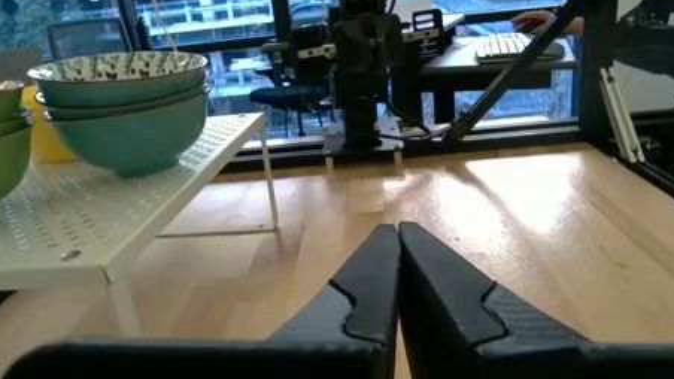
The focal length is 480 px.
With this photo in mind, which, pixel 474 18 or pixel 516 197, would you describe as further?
pixel 474 18

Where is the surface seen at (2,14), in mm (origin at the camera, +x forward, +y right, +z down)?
(3117, -2179, -1142)

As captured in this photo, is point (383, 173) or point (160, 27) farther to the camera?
point (160, 27)

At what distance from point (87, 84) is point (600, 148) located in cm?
69.4

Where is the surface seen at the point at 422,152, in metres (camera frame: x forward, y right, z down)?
(0.767, 0.137, -0.059)

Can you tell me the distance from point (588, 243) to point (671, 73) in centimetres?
47.1

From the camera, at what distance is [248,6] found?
3135mm

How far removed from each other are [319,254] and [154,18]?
3.144 meters

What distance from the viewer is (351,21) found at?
587 millimetres

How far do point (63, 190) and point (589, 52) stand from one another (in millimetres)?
699

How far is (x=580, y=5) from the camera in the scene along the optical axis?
0.669 m

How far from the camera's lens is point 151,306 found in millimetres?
459

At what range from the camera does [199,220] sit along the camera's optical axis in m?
0.634

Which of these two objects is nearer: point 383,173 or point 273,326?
point 273,326

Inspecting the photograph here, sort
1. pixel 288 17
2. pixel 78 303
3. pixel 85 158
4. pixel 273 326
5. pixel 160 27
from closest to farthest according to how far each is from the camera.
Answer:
pixel 85 158
pixel 273 326
pixel 78 303
pixel 288 17
pixel 160 27

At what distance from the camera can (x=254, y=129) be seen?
509 mm

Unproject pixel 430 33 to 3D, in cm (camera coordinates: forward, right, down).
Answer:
(121.0, 23.9, -39.9)

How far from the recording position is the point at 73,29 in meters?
3.148

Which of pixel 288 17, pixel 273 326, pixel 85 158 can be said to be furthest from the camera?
pixel 288 17

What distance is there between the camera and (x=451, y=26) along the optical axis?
4.585ft

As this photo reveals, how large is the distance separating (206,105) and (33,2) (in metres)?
3.498

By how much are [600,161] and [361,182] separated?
33.7 centimetres

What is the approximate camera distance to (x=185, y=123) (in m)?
0.352
